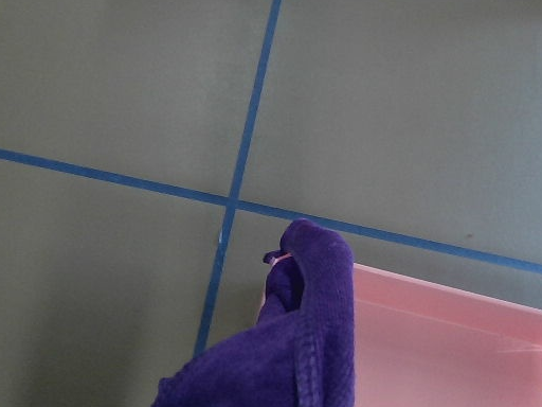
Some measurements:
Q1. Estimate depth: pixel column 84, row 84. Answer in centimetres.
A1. 52.0 cm.

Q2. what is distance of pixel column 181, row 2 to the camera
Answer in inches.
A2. 22.3 in.

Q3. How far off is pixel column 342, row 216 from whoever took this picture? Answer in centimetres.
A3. 52.0 cm.

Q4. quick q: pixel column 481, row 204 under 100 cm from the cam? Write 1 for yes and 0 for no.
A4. 1

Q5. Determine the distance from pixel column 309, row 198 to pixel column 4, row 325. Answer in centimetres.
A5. 31.6 cm.

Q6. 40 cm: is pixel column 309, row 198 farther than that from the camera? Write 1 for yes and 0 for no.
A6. 1

